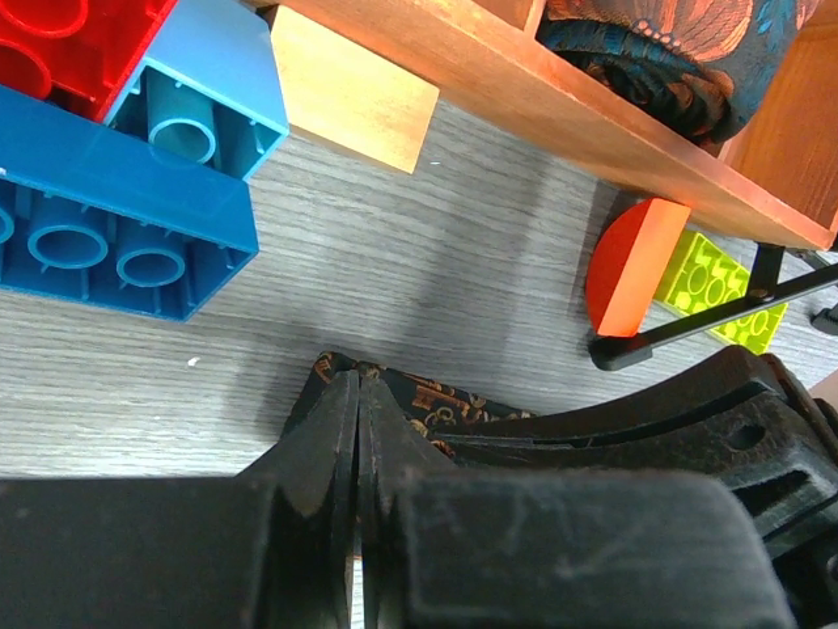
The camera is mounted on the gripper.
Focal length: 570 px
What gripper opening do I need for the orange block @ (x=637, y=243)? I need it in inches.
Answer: around 1.1 in
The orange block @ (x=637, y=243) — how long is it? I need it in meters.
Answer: around 0.053 m
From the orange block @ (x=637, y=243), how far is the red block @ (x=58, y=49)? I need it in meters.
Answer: around 0.191 m
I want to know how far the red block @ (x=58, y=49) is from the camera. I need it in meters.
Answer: around 0.095 m
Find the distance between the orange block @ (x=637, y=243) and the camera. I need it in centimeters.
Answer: around 20.8 cm
